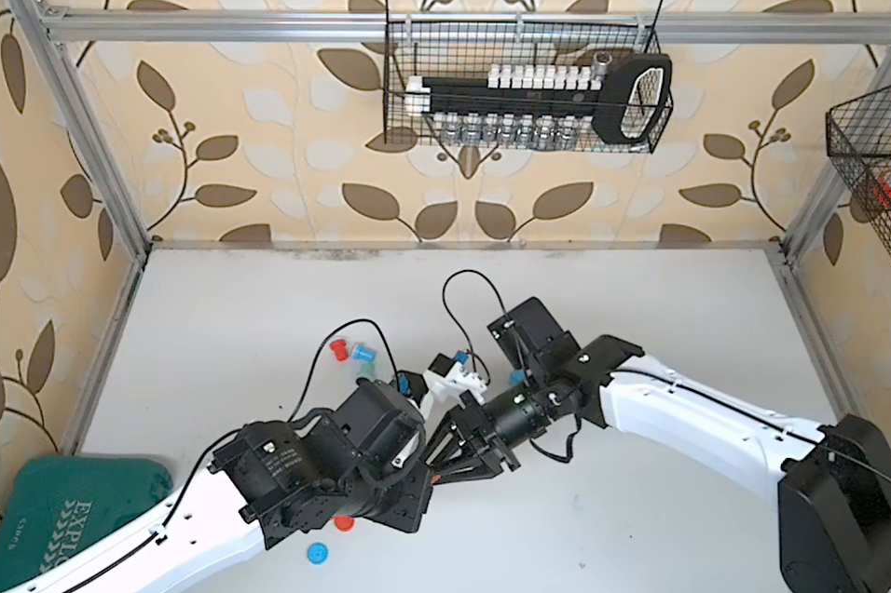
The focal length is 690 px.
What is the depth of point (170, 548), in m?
0.458
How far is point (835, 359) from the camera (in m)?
1.128
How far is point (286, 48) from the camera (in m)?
0.972
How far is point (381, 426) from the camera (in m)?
0.551
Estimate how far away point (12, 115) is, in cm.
91.4
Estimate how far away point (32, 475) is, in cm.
90.0
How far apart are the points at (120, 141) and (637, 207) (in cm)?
86.8
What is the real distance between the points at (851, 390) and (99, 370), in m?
1.214
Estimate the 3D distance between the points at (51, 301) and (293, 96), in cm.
46.6
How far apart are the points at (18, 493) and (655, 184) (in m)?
1.062
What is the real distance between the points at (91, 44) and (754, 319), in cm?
114.5
